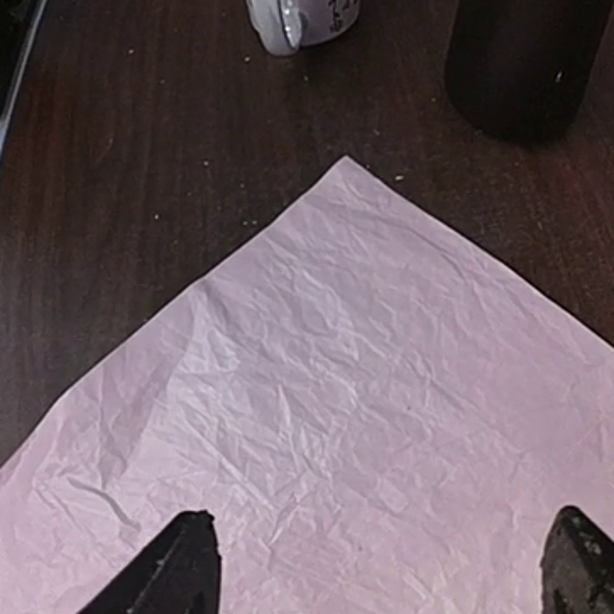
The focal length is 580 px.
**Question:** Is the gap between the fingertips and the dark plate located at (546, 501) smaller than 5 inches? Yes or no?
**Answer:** Not in this picture.

**Question:** Find the sheet and give the pixel.
**Answer:** (378, 391)

